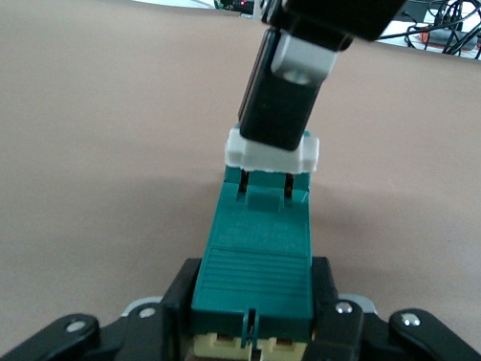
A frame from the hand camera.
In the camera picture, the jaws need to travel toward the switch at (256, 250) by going up.
